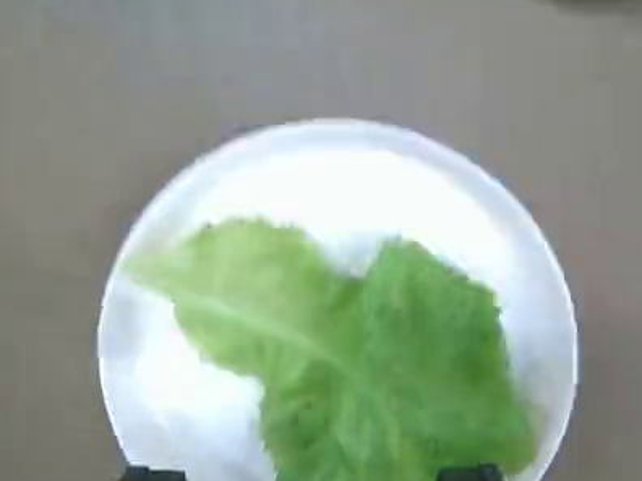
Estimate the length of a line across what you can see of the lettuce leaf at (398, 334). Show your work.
Physical size ≈ 10.2 cm
Endpoints: (261, 414), (480, 287)
Size in the image = √((480 − 261)² + (414 − 287)²) = 253 px
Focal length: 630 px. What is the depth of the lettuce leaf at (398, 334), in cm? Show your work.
Distance = focal length × physical size / size in the image = 630 × 10.2 / 253 = 25.4 cm
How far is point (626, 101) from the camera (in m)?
0.241
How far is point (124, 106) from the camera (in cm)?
24.7
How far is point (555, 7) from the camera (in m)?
0.236
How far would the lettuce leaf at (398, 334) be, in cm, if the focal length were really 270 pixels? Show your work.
Distance = focal length × physical size / size in the image = 270 × 10.2 / 253 = 10.9 cm
